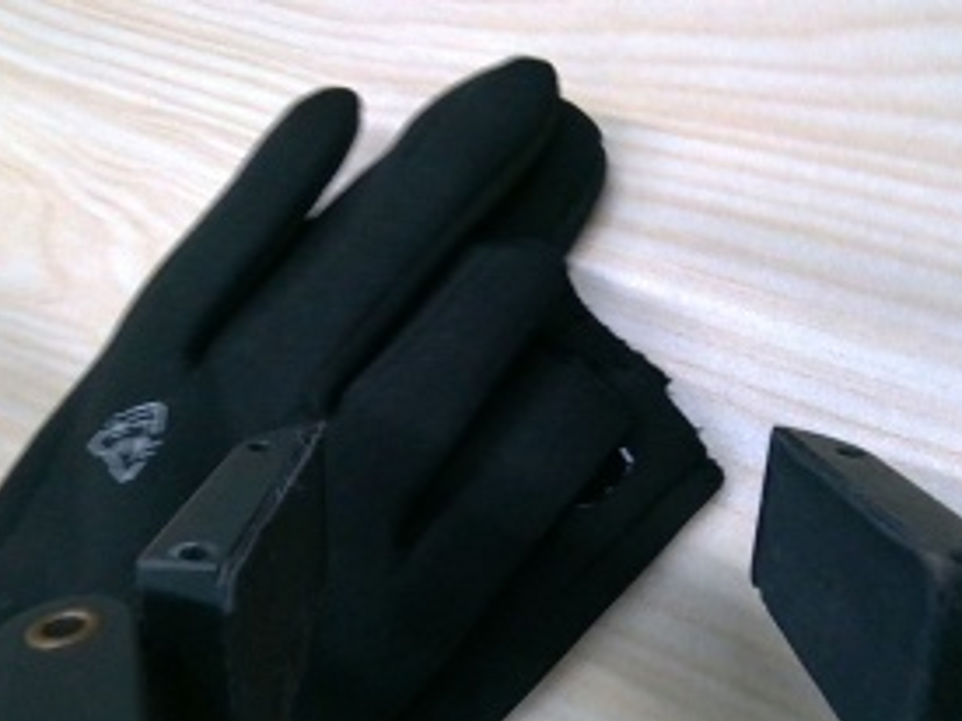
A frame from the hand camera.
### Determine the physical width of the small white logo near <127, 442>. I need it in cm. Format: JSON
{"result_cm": 1.5}

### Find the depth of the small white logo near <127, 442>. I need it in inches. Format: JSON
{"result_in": 5.7}

